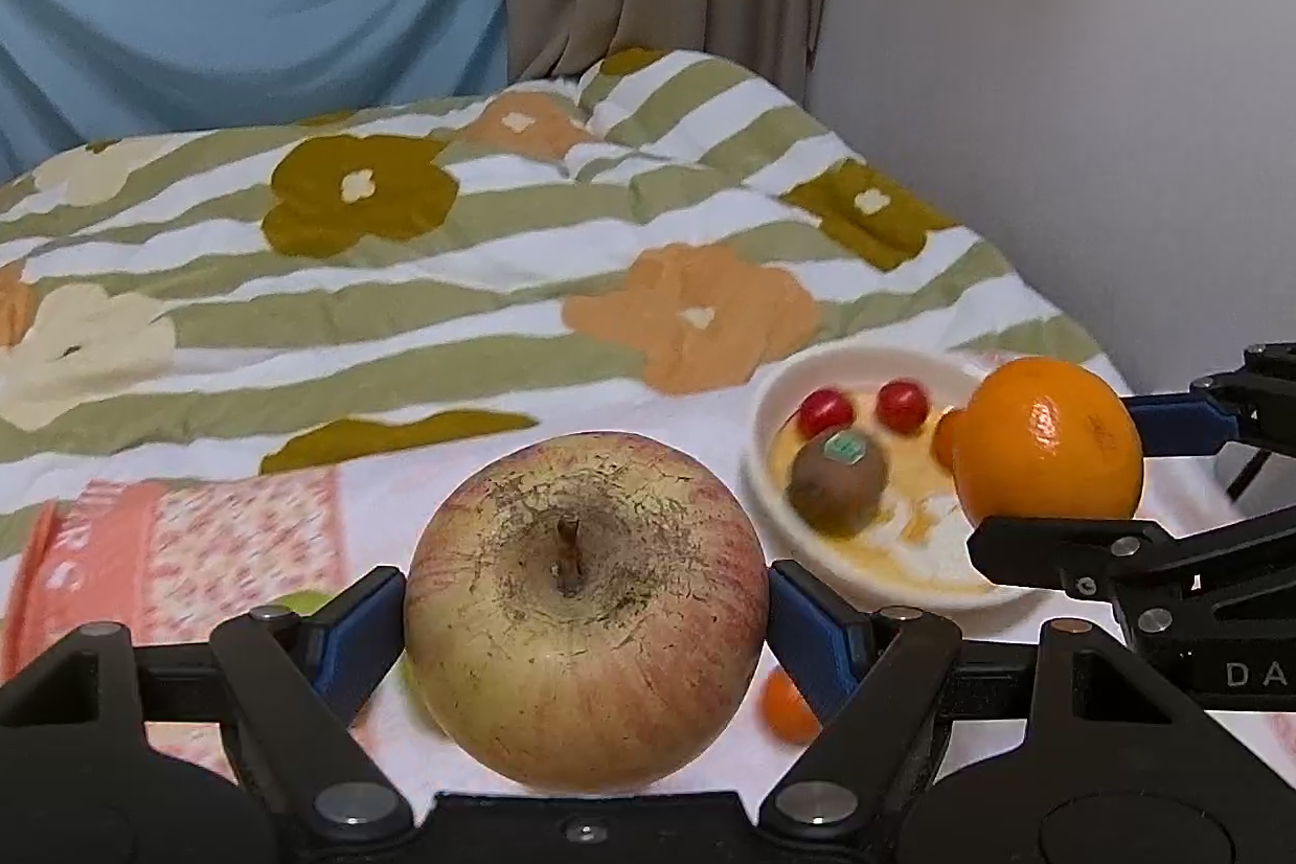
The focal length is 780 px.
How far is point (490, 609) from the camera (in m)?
0.126
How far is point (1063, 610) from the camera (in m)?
0.357
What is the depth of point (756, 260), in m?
0.896
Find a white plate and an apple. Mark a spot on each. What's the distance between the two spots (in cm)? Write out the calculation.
White plate: pixel (853, 361), depth ≈ 46.5 cm
Apple: pixel (586, 607), depth ≈ 12.4 cm
Offset across the image ≈ 17.5 cm
Depth offset = 46.5 − 12.4 = 34.1 cm
Total distance = √(offset across the image² + depth offset²) = √(17.5² + 34.1²) = 38.3 cm
